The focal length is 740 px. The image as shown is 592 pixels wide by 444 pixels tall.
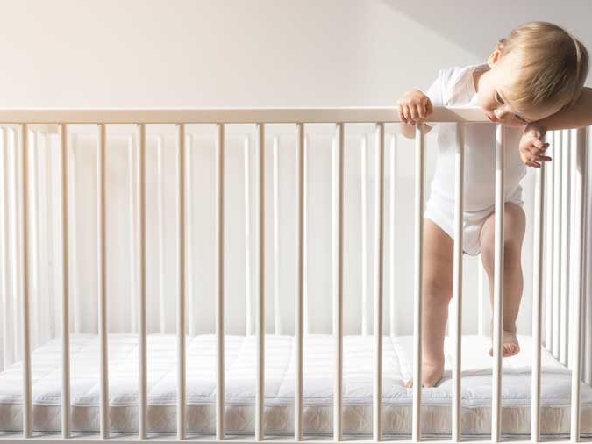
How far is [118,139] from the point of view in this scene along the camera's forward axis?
211 centimetres

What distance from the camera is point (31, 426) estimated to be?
4.47 ft

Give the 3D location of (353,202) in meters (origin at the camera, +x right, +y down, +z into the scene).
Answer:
(0.17, -0.06, 2.11)

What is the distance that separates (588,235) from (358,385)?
1.76ft

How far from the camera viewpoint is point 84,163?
2133 millimetres

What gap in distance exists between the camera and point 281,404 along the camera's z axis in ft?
4.57

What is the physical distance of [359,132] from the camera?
6.95 feet

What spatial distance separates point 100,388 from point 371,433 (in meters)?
0.51

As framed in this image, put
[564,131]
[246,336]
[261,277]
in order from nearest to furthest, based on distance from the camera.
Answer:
[261,277]
[564,131]
[246,336]

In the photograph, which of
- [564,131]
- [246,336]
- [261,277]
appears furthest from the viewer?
[246,336]

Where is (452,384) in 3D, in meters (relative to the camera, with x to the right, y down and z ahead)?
(0.30, 0.31, 1.42)

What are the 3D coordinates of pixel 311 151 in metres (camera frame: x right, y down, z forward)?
(0.05, -0.20, 2.12)

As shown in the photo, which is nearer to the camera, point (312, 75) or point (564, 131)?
point (564, 131)

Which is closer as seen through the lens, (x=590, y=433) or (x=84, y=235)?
(x=590, y=433)

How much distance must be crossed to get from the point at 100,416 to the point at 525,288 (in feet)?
4.23

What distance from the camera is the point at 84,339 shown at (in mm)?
1977

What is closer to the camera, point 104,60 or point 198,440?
point 198,440

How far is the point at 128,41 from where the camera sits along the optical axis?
2098 millimetres

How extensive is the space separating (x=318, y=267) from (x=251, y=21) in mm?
725

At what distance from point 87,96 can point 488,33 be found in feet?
3.75

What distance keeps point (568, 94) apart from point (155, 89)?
1243mm

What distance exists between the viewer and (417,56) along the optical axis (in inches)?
81.2

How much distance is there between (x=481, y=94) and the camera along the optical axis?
126 centimetres
